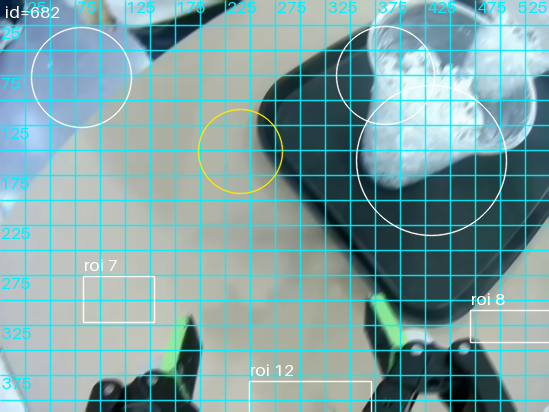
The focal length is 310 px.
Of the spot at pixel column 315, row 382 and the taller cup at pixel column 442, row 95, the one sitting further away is the spot at pixel column 315, row 382.
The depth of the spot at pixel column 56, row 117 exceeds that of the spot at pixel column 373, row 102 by 1.15 m.
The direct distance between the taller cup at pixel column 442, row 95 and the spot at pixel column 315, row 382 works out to 0.24 m.
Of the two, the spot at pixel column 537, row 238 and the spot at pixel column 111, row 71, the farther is the spot at pixel column 111, row 71.
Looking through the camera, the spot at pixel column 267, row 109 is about 0.26 m away.
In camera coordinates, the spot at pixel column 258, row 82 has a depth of 0.28 m.
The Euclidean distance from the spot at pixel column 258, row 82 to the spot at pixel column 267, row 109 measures 0.04 m.
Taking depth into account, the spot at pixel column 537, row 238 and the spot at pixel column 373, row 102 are 0.24 m apart.
